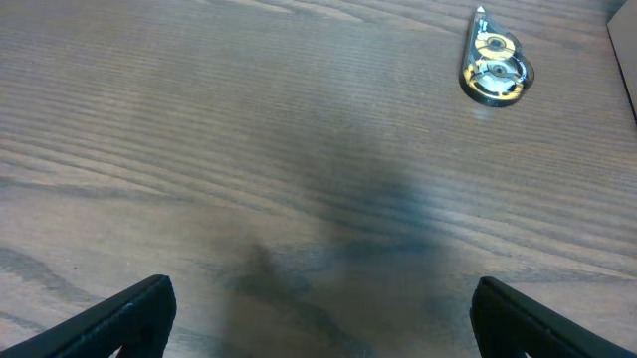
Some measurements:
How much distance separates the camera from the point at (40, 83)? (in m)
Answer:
0.237m
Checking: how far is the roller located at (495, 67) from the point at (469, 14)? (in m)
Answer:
0.076m
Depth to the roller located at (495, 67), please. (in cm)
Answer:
22.7cm
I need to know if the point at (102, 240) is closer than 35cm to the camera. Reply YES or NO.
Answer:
YES
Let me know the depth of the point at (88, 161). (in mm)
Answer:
206mm
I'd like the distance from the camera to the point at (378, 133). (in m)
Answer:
0.215m
